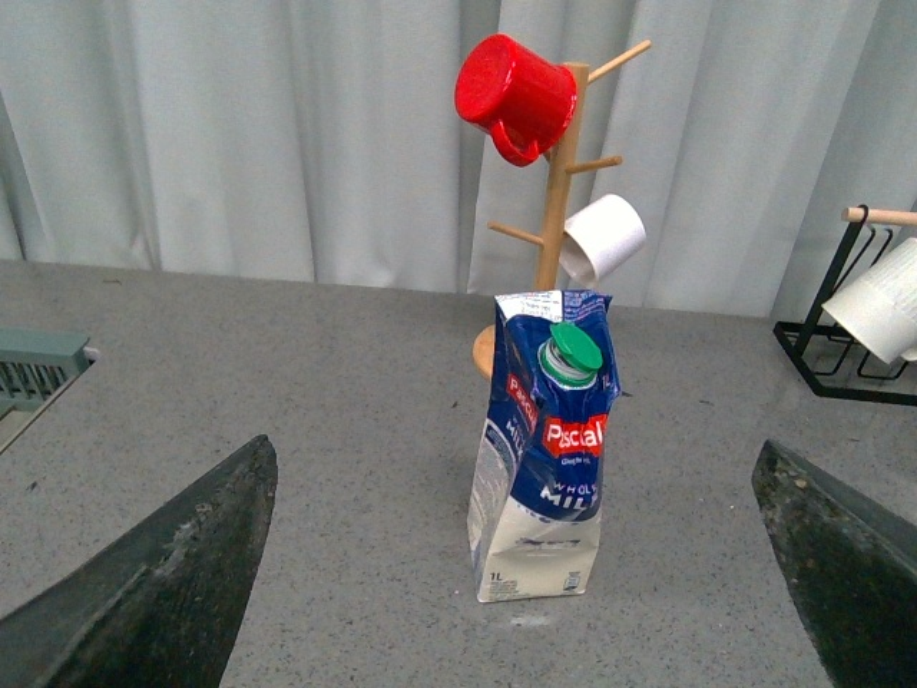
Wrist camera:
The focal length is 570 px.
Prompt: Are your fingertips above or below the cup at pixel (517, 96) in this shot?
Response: below

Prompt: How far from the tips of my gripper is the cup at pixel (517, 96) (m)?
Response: 0.374

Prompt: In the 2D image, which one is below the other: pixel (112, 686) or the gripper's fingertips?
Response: pixel (112, 686)

